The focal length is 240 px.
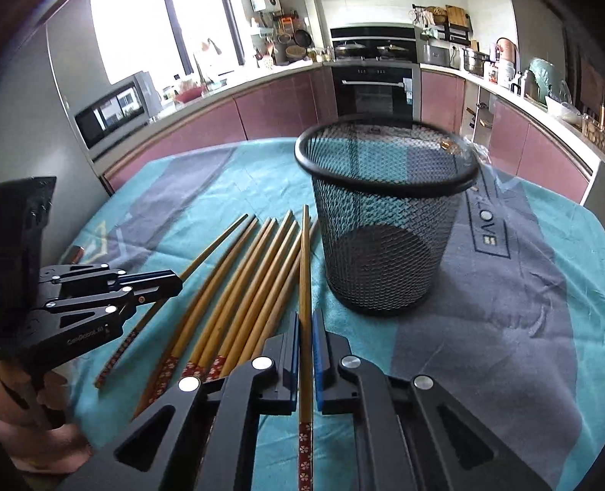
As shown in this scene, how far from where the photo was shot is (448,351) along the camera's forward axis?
0.364 feet

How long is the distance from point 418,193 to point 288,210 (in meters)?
0.161

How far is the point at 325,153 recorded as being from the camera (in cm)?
12.5

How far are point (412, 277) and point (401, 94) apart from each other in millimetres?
2274

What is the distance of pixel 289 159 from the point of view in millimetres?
303

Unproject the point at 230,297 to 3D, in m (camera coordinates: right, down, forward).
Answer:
(-0.052, 0.037, 0.163)

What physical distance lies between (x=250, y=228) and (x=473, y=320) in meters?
0.200

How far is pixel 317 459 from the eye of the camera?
8.4 centimetres

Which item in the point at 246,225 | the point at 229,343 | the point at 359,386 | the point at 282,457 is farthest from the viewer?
the point at 246,225

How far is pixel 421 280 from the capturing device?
11.9cm

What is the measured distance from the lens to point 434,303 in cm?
13.5

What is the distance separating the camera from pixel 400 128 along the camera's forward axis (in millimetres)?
120

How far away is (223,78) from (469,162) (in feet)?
6.300

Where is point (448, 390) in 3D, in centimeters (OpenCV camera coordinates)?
(8.3, 8.1, 9.5)

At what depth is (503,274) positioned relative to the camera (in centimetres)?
13.5

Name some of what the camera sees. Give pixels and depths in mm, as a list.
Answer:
- cup (384, 229): 91 mm

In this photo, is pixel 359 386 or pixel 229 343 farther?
pixel 229 343
